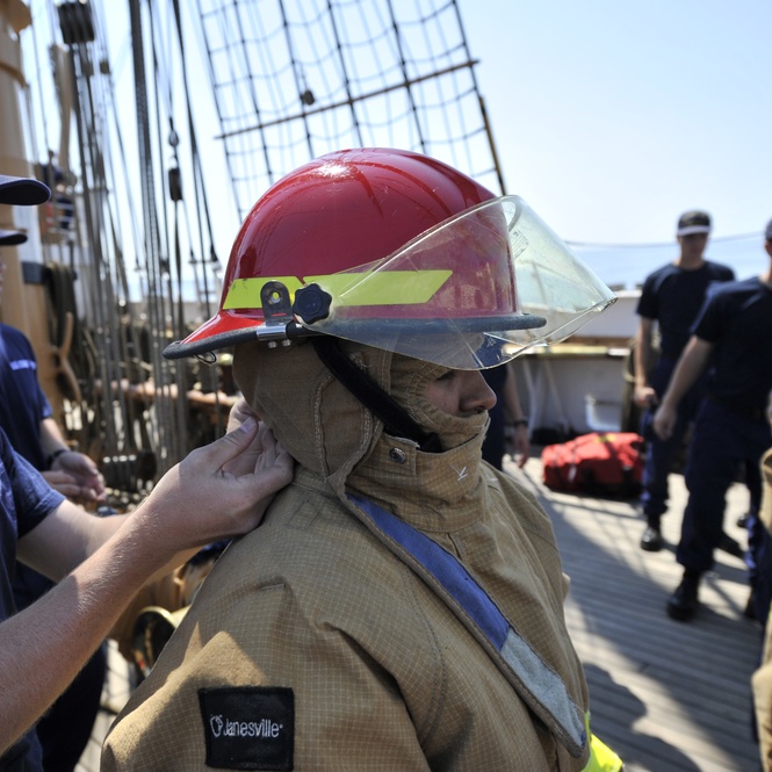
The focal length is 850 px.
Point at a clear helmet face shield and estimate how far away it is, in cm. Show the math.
Position in the image: (453, 290)
Endpoints: (265, 315), (596, 276)
Size in the image = sqrt((596 - 265)**2 + (315 - 276)**2) = 333 px
True size ~ 31.1 cm
Distance = focal length * true size / size in the image = 850 * 31.1 / 333 = 79.4 cm
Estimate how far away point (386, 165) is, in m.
0.839
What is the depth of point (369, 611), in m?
0.724
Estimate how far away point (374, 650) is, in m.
0.705
